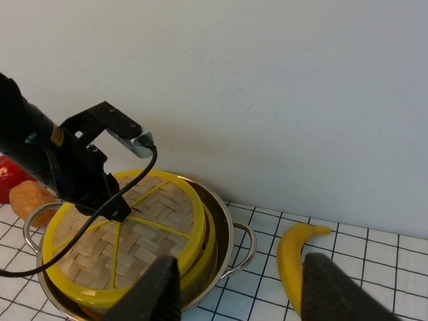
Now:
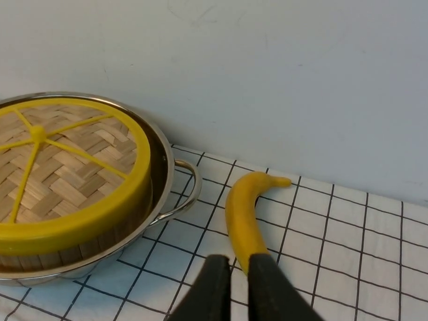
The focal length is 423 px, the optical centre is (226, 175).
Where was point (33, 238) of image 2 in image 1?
hidden
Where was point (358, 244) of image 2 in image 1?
[391, 283]
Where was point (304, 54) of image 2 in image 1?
[331, 132]
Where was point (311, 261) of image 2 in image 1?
hidden
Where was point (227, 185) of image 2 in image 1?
[276, 236]
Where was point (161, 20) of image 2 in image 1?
[215, 113]
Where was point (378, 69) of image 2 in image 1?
[393, 140]
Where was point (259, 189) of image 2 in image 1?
[303, 239]
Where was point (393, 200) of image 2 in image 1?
[422, 240]
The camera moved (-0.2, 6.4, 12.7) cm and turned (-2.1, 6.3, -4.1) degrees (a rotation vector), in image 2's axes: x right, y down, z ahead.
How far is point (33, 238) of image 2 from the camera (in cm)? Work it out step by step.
Same point in image 1: hidden, so can't triangulate
Depth by eye ≈ 38.3 cm
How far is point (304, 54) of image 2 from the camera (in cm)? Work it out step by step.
Same point in image 1: (331, 132)
Lens distortion: small
Without the rotation = (331, 132) rotated by (2.1, -6.3, 4.1) degrees = (286, 123)
Shift in y = 123 - 54 = 69 px
Pixels from centre = 123 - 175 = -52 px
Depth = (focal length × move down - pixels from centre × move ahead) / shift = (423 × 6.4 - (-52) × 12.7) / 69 = (2707.2 - (-660.4)) / 69 = 3367.6 / 69 = 48.8 cm
